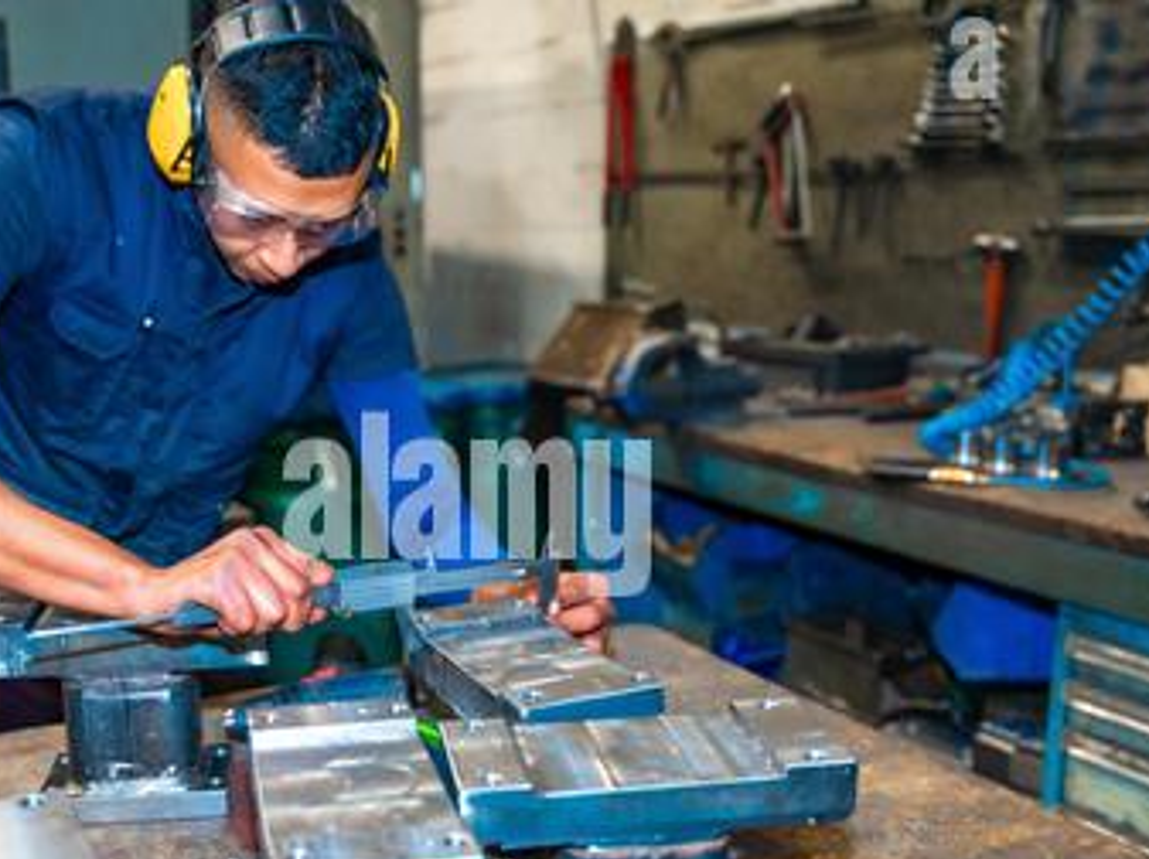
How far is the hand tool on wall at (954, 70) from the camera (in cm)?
242.8
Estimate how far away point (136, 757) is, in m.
1.022
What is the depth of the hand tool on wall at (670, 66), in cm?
311.1
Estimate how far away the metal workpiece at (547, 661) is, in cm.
101.2
